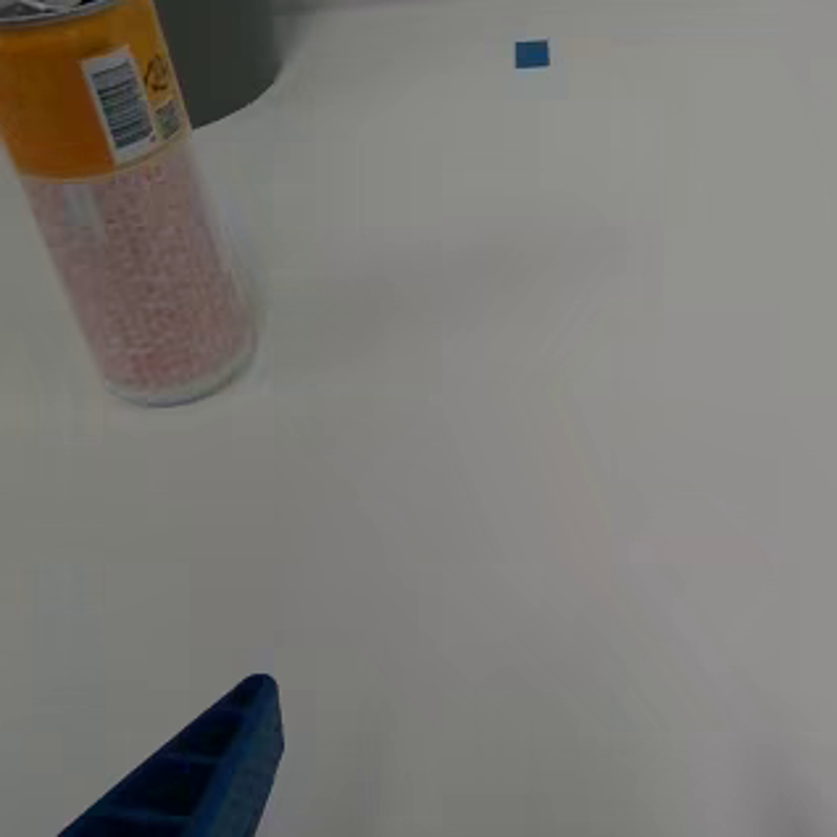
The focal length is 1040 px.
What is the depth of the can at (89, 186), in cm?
29.5
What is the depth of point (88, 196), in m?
0.295
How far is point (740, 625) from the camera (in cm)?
26.7
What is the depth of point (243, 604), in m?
0.281
